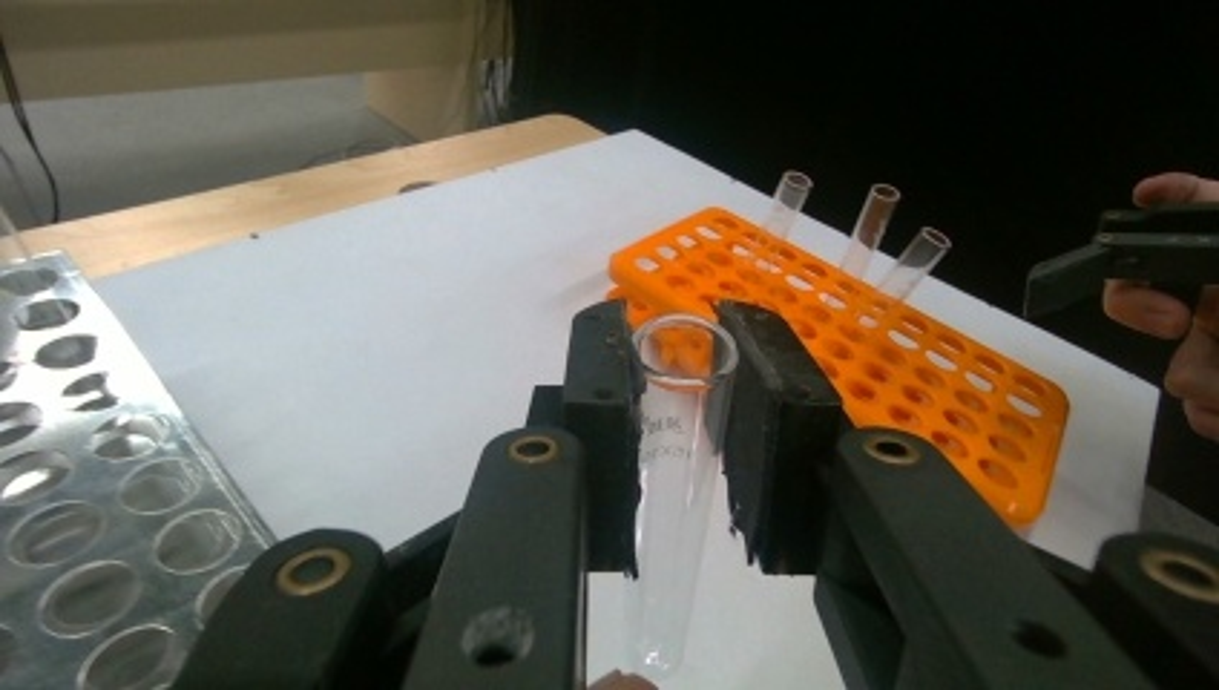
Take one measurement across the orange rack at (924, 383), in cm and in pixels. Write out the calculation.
True size ≈ 24.3 cm
Opposite edges: (636, 242), (1052, 463)
Size in the image = √((1052 − 636)² + (463 − 242)²) = 471 px
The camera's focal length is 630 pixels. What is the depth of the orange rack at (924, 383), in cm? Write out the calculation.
Distance = focal length × true size / size in the image = 630 × 24.3 / 471 = 32.5 cm
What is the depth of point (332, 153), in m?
1.895
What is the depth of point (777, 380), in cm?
8.4
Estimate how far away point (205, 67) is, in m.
1.362
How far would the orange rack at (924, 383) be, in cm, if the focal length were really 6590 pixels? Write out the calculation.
Distance = focal length × true size / size in the image = 6590 × 24.3 / 471 = 340.0 cm
